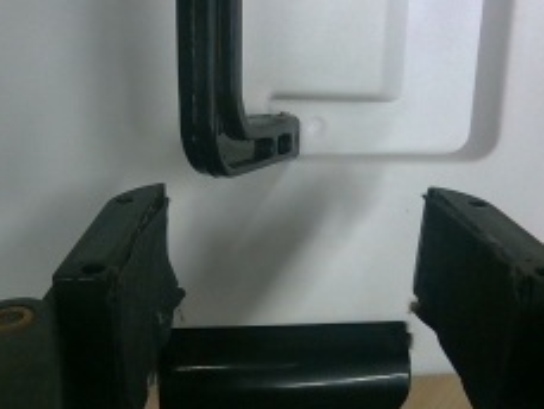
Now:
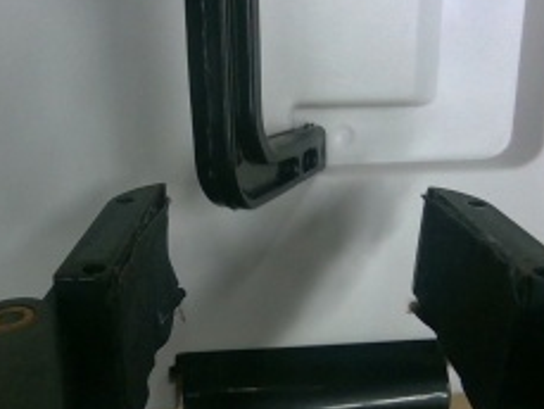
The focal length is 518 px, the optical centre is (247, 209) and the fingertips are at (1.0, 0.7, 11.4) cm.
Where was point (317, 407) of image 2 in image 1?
[290, 385]
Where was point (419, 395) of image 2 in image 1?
[383, 375]
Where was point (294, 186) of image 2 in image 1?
[270, 165]
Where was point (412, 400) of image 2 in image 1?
[377, 379]
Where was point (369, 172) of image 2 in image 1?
[340, 161]
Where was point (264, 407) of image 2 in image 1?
[240, 385]
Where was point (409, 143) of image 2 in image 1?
[377, 136]
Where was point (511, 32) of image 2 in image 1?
[469, 39]
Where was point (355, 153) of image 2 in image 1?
[326, 143]
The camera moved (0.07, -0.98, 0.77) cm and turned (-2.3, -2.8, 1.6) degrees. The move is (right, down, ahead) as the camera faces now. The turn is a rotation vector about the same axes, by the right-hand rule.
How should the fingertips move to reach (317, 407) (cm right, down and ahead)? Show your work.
In image 1: (290, 385)
Lens distortion: small
With the camera's turn undone = (290, 385) rotated by (2.3, 2.8, -1.6) degrees = (319, 361)
Shift in y = 361 − 407 = -46 px
Pixels from centre = 361 − 209 = 152 px
Depth = (focal length × move down − pixels from centre × move ahead) ÷ shift = (518 × (-0.98) − 152 × 0.77) ÷ (-46) = (-507.64 − 117.04) ÷ (-46) = -624.68 ÷ (-46) = 13.6 cm
Right of the camera = (x − centre x) × depth ÷ focal length = (317 − 247) × 13.6 ÷ 518 = 1.8 cm
Down from the camera = (y − centre y) × depth ÷ focal length = (407 − 209) × 13.6 ÷ 518 = 5.2 cm
From the fingertips = (right, down, depth) − fingertips = (1.8, 5.2, 13.6) − (1.0, 0.7, 11.4) = (0.8, 4.5, 2.2) cm
Between the fingers? no
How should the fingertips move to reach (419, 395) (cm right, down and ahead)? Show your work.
In image 1: (383, 375)
Lens distortion: small
With the camera's turn undone = (383, 375) rotated by (2.3, 2.8, -1.6) degrees = (413, 350)
Shift in y = 350 − 395 = -45 px
Pixels from centre = 350 − 209 = 141 px
Depth = (focal length × move down − pixels from centre × move ahead) ÷ shift = (518 × (-0.98) − 141 × 0.77) ÷ (-45) = (-507.64 − 108.57) ÷ (-45) = -616.21 ÷ (-45) = 13.7 cm
Right of the camera = (x − centre x) × depth ÷ focal length = (419 − 247) × 13.7 ÷ 518 = 4.5 cm
Down from the camera = (y − centre y) × depth ÷ focal length = (395 − 209) × 13.7 ÷ 518 = 4.9 cm
From the fingertips = (right, down, depth) − fingertips = (4.5, 4.9, 13.7) − (1.0, 0.7, 11.4) = (3.5, 4.2, 2.3) cm
Between the fingers? no
